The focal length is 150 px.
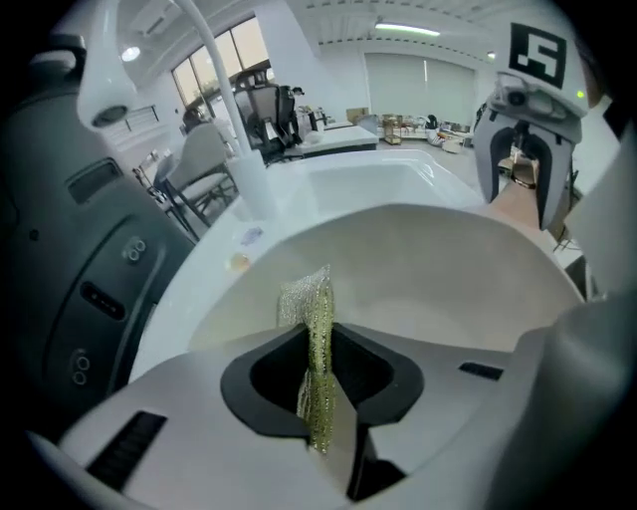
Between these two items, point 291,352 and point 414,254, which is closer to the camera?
point 291,352

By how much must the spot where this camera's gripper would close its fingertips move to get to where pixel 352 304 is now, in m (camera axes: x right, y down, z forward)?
(0.033, 0.008, 0.060)

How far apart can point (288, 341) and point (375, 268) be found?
123 mm

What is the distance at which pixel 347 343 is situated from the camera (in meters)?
0.076

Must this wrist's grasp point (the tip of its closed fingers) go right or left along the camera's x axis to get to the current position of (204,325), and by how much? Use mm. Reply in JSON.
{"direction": "left", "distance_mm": 107}

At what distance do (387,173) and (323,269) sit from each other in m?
0.344

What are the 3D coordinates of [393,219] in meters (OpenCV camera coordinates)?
(0.076, -0.033, 0.141)

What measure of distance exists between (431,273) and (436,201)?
17.4 centimetres

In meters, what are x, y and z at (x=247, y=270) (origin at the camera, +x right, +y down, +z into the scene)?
(-0.071, 0.018, 0.145)

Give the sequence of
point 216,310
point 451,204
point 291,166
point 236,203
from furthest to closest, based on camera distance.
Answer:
point 291,166
point 236,203
point 451,204
point 216,310

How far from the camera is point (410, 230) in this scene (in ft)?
0.444

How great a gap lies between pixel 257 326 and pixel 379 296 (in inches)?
5.33

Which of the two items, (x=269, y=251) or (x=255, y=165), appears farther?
(x=255, y=165)

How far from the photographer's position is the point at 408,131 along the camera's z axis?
117.75 inches

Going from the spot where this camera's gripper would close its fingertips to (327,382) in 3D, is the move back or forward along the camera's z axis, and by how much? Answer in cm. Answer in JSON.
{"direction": "back", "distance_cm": 2.1}

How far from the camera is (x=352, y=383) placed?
0.071m

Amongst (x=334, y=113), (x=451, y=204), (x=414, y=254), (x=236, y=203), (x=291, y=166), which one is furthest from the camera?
(x=334, y=113)

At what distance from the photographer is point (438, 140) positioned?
8.618 feet

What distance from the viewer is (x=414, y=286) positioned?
0.145 m

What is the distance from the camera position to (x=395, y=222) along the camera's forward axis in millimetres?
141

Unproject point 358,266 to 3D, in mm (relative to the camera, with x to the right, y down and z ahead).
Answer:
(47, 16, 169)

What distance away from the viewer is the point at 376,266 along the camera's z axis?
16.2cm

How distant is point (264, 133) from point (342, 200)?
130.0 cm

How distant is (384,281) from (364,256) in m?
0.037

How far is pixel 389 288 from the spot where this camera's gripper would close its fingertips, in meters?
0.089

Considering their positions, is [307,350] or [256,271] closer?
[307,350]

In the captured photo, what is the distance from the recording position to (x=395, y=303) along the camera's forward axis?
154mm
